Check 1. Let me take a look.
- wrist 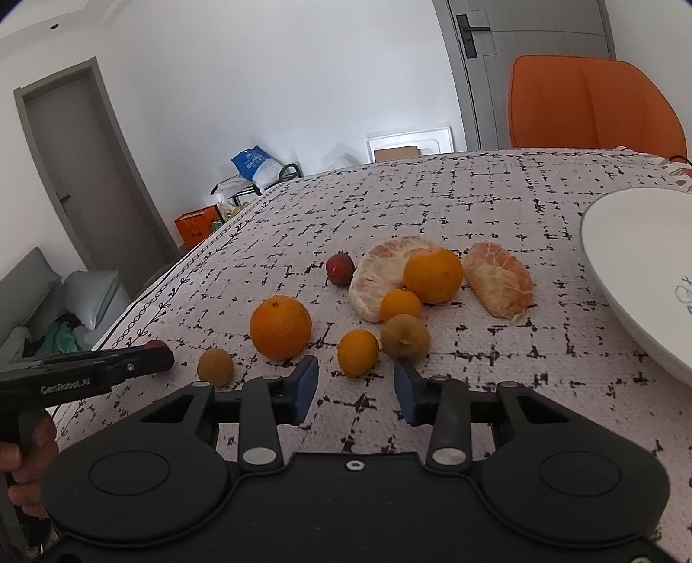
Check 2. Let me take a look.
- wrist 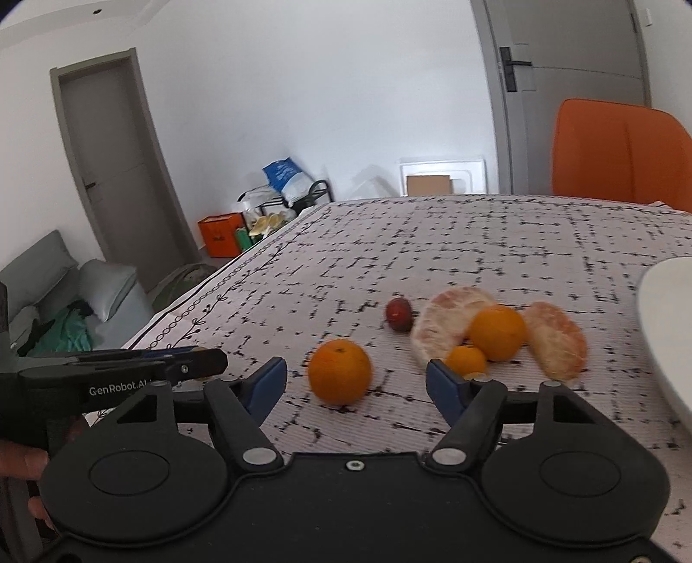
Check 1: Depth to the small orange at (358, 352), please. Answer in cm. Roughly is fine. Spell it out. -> Seventeen centimetres.
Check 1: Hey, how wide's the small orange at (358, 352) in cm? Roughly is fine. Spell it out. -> Two centimetres.
